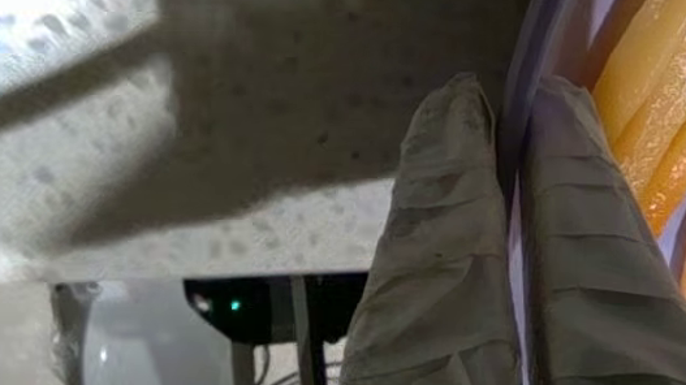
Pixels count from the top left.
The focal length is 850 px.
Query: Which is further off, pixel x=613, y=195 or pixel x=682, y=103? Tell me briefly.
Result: As for pixel x=613, y=195 and pixel x=682, y=103, the farther away is pixel x=682, y=103.
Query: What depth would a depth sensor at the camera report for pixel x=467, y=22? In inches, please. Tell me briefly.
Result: The range from the camera to pixel x=467, y=22 is 5.8 in.
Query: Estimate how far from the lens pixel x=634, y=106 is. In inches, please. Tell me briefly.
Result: The camera is separated from pixel x=634, y=106 by 5.3 in.
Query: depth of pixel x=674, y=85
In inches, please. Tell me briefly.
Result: Relative to the camera, pixel x=674, y=85 sits at a depth of 5.3 in.
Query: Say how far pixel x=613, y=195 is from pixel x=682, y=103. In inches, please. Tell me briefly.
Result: Between pixel x=613, y=195 and pixel x=682, y=103, the distance is 1.7 in.
